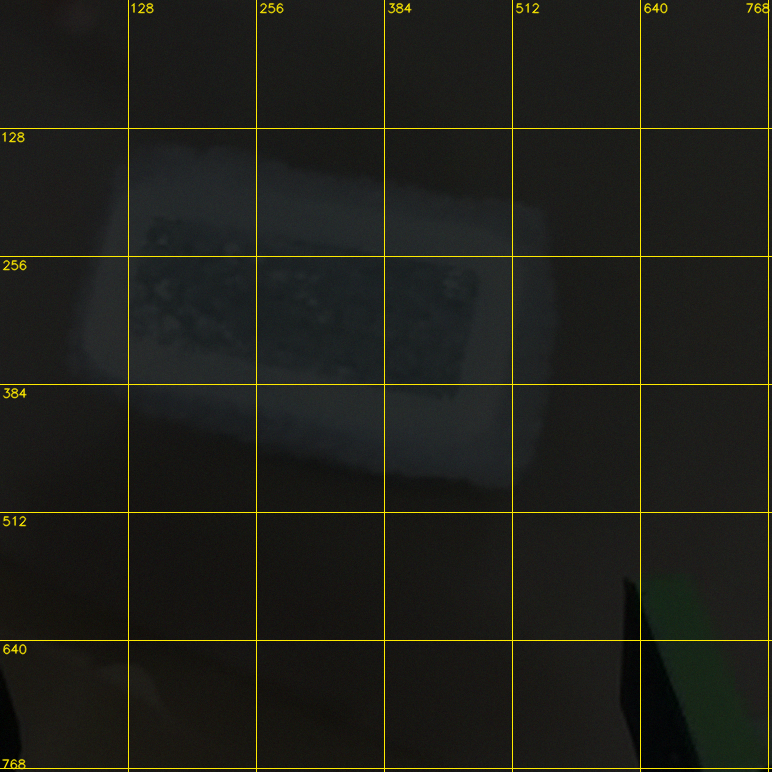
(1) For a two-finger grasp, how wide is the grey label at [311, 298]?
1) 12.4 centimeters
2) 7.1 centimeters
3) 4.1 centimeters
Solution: 3
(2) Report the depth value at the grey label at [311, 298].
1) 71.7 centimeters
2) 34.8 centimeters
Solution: 2
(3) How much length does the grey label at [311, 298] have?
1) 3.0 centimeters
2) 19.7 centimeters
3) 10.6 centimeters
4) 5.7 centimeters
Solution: 3
